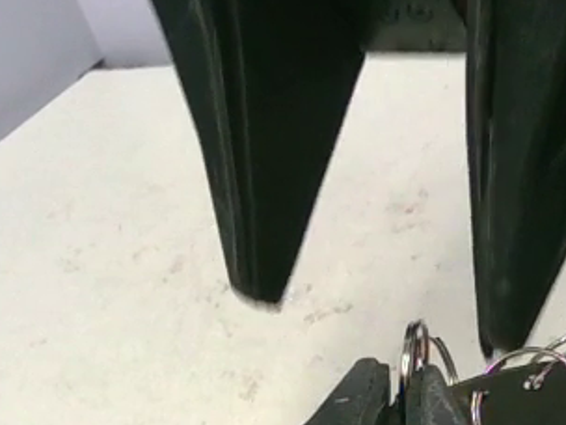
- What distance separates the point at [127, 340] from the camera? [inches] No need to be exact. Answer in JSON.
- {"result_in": 21}
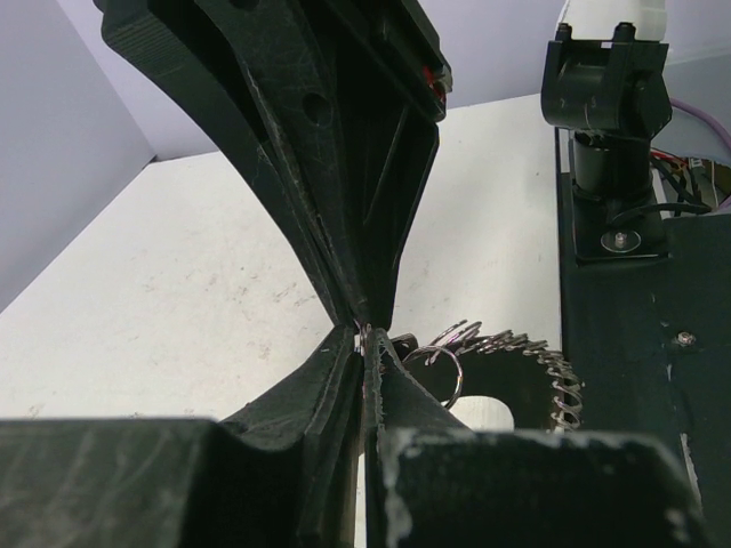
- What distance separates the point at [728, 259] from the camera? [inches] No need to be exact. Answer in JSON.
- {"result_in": 14}
